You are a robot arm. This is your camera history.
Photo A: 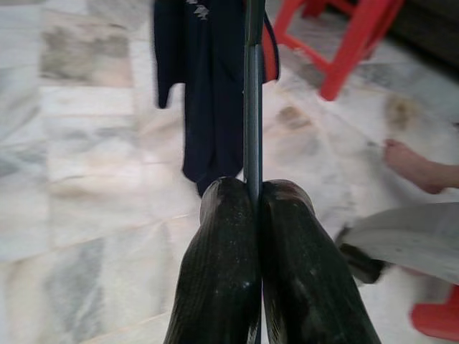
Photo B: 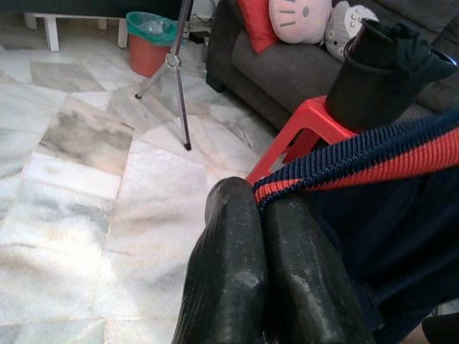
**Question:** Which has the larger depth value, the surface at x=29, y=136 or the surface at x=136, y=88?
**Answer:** The surface at x=136, y=88

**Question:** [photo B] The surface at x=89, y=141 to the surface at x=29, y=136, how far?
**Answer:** 19.4 centimetres

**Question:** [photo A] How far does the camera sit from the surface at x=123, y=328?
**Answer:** 72.6 centimetres

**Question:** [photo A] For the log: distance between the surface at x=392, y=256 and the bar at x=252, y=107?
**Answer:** 37.9 centimetres

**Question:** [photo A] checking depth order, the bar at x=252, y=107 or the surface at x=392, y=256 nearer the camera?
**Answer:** The bar at x=252, y=107

